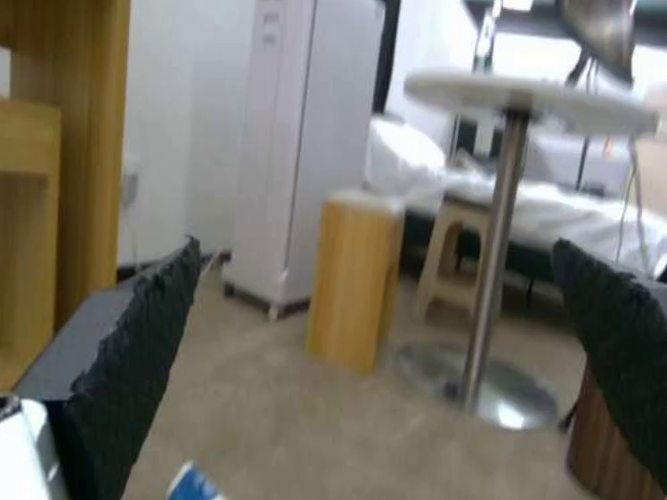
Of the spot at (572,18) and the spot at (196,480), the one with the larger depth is the spot at (572,18).
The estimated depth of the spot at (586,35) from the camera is 110.1 cm.
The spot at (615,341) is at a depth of 9.4 cm.
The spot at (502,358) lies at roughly 170.5 cm from the camera.
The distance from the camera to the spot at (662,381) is 8.2 cm.
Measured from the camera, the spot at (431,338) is 173.3 cm away.
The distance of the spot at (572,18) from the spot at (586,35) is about 7.7 cm.
